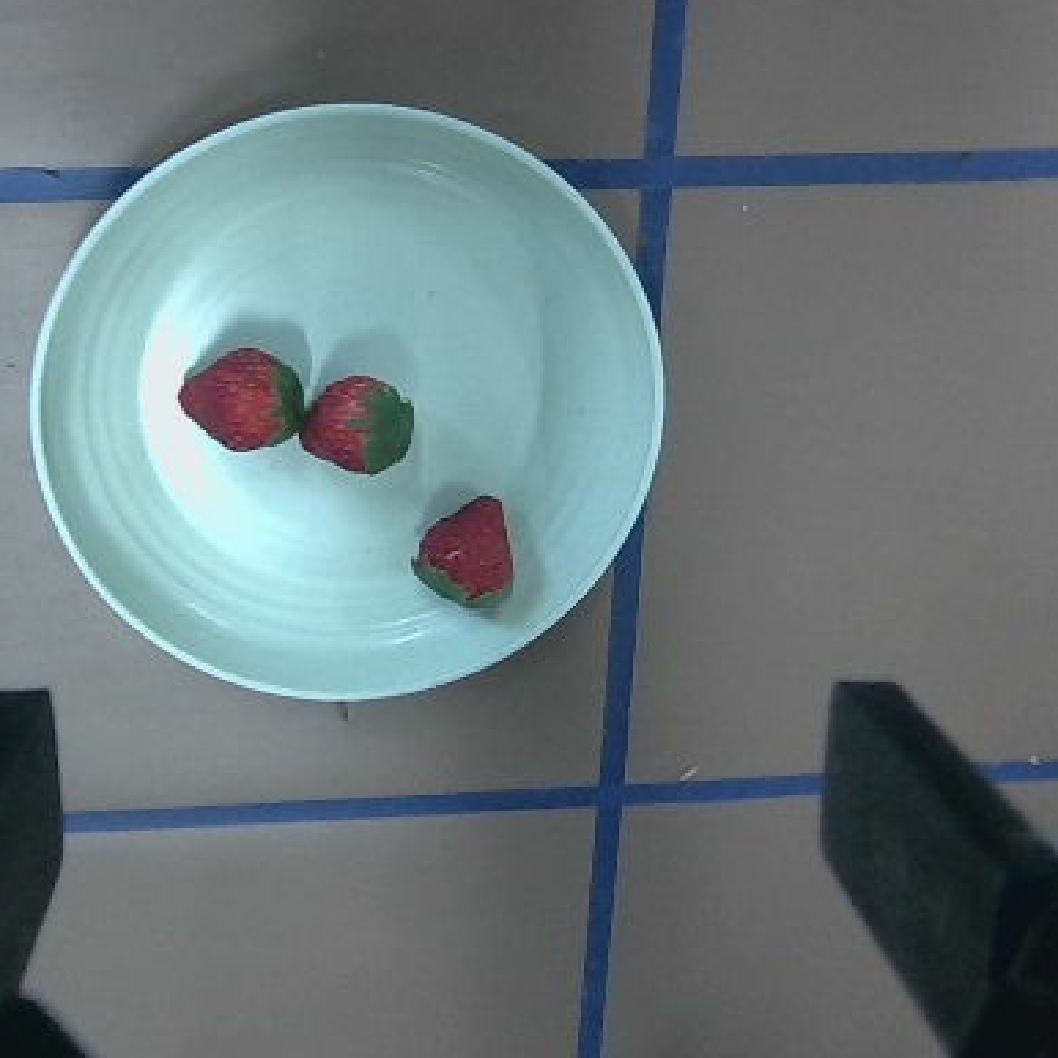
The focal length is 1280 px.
Query: Is a right pan the correct fix for the dark-red strawberry at 245,398 being off-centre?
Result: no
Query: Would it be wrong to call the dark-red strawberry at 245,398 the larger one compared with the plate at 401,248?
Result: yes
